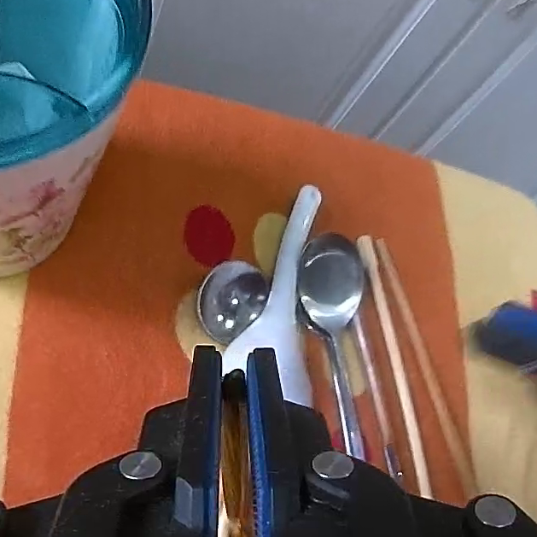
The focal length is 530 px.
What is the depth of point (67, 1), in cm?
18.8
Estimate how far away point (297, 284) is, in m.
0.272
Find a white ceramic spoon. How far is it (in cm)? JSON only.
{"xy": [288, 263], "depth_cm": 27.4}
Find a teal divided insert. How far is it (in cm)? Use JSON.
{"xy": [44, 23], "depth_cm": 19.3}
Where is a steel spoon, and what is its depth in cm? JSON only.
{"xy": [331, 280], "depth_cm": 27.4}
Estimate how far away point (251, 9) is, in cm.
56.4
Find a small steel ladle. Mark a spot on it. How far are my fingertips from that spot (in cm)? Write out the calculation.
Where the fingertips would meet: pixel (228, 377), depth: about 13.1 cm
Small steel ladle: pixel (233, 301), depth: about 24.8 cm
Ahead = object depth - fingertip depth = 24.8 - 13.1 = 11.7 cm
Right of the fingertips: about 0.2 cm
Down from the fingertips: about -0.6 cm
Straight-line distance = sqrt(ahead^2 + right^2 + down^2) = sqrt(11.7^2 + 0.2^2 + (-0.6)^2) = 11.7 cm
